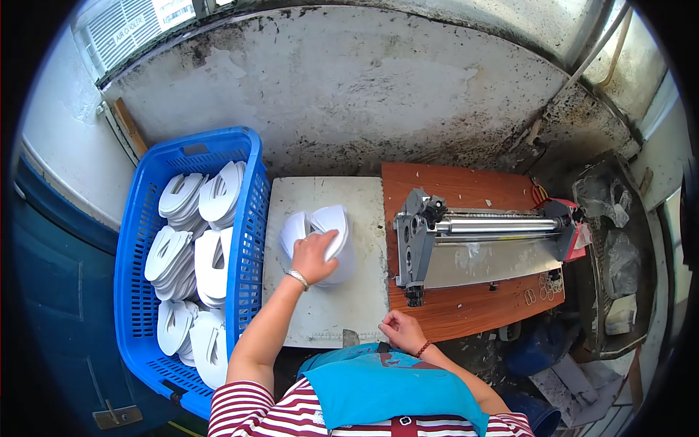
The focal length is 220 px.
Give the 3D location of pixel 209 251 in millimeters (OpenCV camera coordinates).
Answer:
(-425, 108, 538)

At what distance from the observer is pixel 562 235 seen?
0.468 m

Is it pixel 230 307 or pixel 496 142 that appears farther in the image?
pixel 496 142

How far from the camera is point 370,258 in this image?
0.654 m

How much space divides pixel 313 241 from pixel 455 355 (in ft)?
4.428

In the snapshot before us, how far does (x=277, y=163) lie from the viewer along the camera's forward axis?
0.896 metres

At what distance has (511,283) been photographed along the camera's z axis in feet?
2.087

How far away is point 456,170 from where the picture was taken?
783 millimetres

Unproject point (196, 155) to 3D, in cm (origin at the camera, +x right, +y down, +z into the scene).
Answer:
(-57.1, -20.7, 62.9)

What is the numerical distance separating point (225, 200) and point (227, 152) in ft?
0.532

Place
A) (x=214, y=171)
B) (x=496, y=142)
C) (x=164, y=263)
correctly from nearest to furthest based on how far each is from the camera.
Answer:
(x=164, y=263) → (x=214, y=171) → (x=496, y=142)

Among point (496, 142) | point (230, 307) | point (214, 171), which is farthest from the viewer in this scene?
point (496, 142)

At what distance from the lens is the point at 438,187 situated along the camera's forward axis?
758 mm

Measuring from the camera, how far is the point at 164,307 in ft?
1.892

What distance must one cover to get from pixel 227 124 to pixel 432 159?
83.7 cm

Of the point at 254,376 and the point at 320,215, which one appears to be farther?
the point at 320,215

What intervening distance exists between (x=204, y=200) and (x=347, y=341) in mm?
612

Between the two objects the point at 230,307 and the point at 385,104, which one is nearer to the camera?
the point at 230,307

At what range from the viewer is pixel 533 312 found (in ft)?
1.951

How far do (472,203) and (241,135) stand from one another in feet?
2.606

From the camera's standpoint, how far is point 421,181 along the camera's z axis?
75.5 centimetres

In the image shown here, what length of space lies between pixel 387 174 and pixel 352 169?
0.259 m

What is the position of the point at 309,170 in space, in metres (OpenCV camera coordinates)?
(-0.213, -0.194, 0.974)
